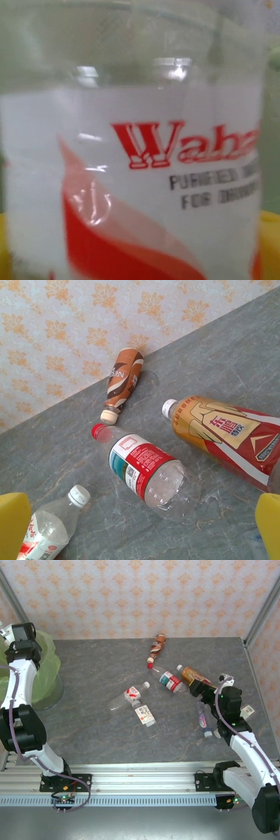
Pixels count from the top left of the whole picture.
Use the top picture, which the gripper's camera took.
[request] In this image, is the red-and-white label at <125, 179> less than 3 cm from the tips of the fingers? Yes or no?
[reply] No.
